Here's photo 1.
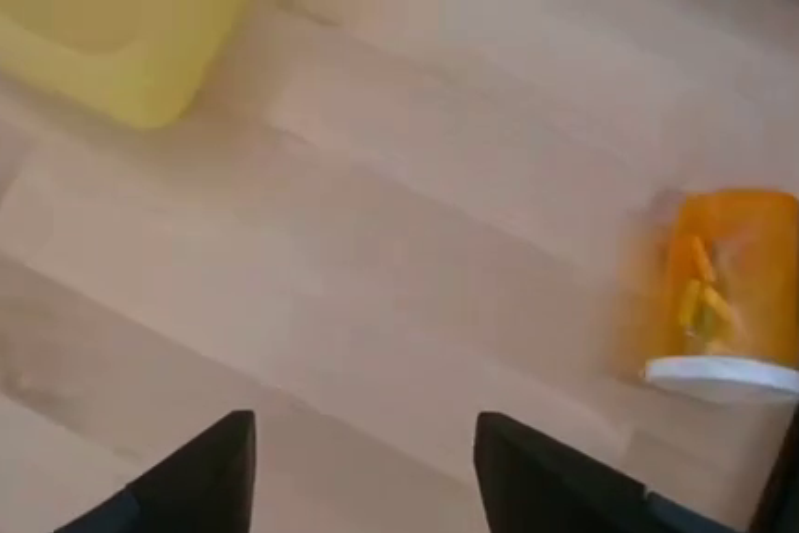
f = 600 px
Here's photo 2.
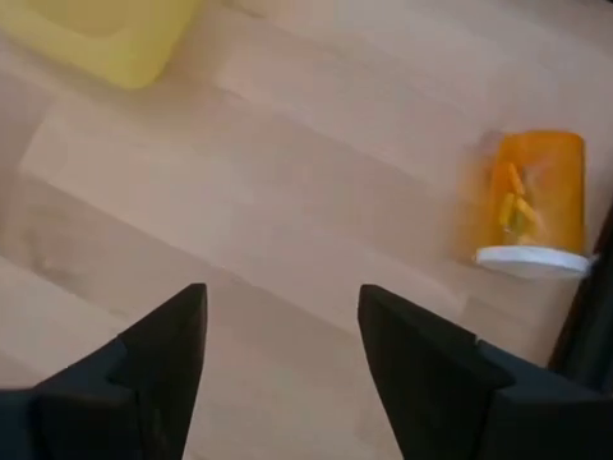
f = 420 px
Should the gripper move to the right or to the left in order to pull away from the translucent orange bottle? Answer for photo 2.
left
